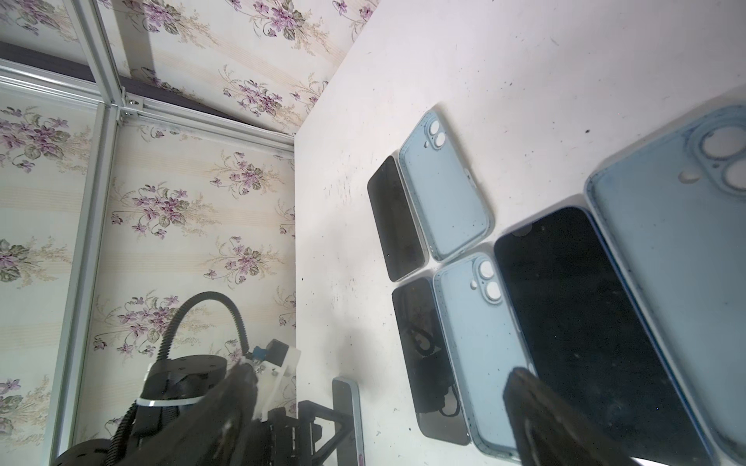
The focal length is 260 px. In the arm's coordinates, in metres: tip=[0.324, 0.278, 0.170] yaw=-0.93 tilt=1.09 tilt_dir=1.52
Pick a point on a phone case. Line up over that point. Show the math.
Phone case: at (452, 209)
Going straight down, the gripper lands at: (560, 325)
Offset right in the image ≈ -0.092 m
Offset up in the image ≈ 0.095 m
Image right, in the arm's axes = (cos(yaw), sin(yaw)) = (cos(-0.93), sin(-0.93)) = (0.598, -0.802)
Image up, in the arm's axes = (-sin(yaw), cos(yaw)) = (0.802, 0.598)
Move = offset right * image right + offset up * image up = -0.092 * (0.598, -0.802) + 0.095 * (0.802, 0.598) = (0.021, 0.131) m
Target = tip + move = (0.324, 0.278) + (0.021, 0.131) = (0.345, 0.409) m
Length of the move = sqrt(0.021^2 + 0.131^2) = 0.133 m
Lined up before the move (within 0.02 m)? 0.133 >= 0.02, so no
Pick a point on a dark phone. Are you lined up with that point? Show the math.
Dark phone: at (392, 214)
Going straight down, the gripper lands at: (560, 325)
Offset right in the image ≈ -0.182 m
Offset up in the image ≈ 0.104 m
Image right, in the arm's axes = (cos(yaw), sin(yaw)) = (cos(-0.93), sin(-0.93)) = (0.598, -0.802)
Image up, in the arm's axes = (-sin(yaw), cos(yaw)) = (0.802, 0.598)
Move = offset right * image right + offset up * image up = -0.182 * (0.598, -0.802) + 0.104 * (0.802, 0.598) = (-0.025, 0.208) m
Target = tip + move = (0.324, 0.278) + (-0.025, 0.208) = (0.299, 0.486) m
Length of the move = sqrt((-0.025)^2 + 0.208^2) = 0.209 m
Lined up (within 0.02 m)? 0.209 >= 0.02, so no
